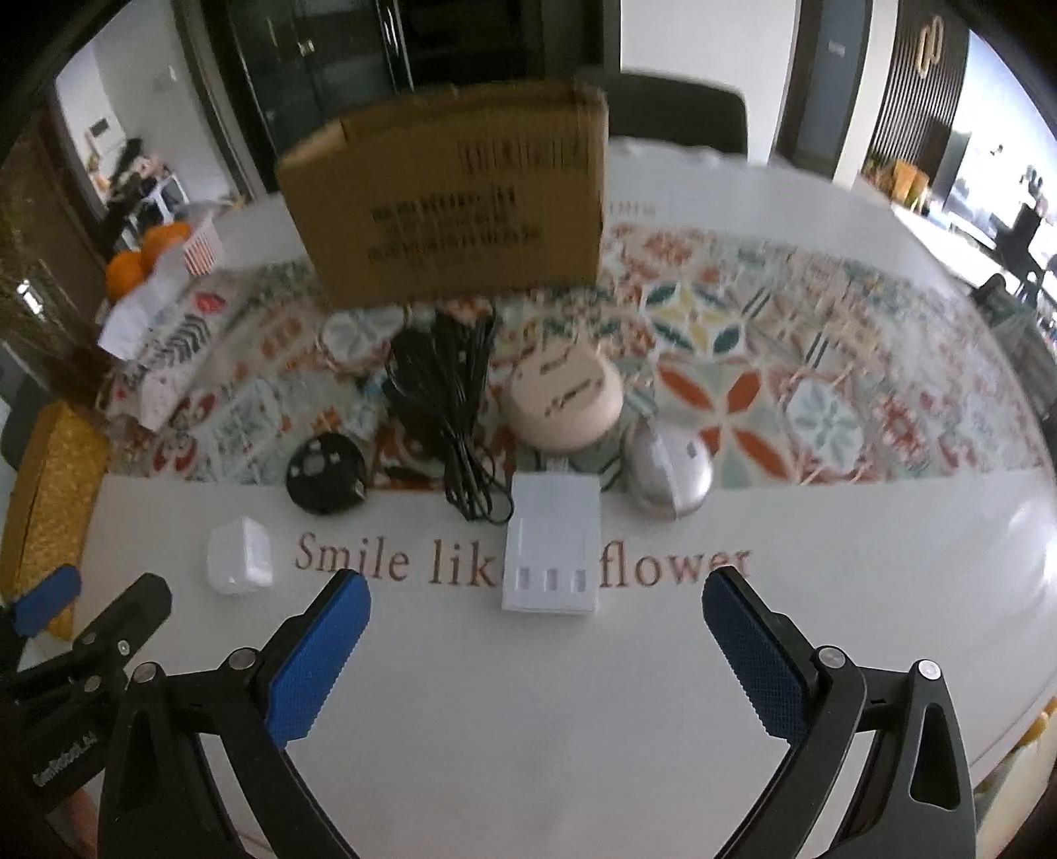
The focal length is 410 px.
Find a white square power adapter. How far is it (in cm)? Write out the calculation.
Position in the image: (555, 523)
Endpoints: (549, 612), (557, 472)
Apparent span = √((557 - 549)² + (612 - 472)²) = 140 px
Actual span ≈ 7.4 cm
Depth = focal length × actual span / apparent span = 410 × 7.4 / 140 = 21.7 cm
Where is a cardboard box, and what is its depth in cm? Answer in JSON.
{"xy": [475, 189], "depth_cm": 22.6}
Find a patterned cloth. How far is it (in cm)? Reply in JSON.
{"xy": [812, 368], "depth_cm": 26.7}
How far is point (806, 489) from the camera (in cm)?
22.2
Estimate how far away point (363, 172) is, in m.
0.20
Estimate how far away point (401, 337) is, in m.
0.27
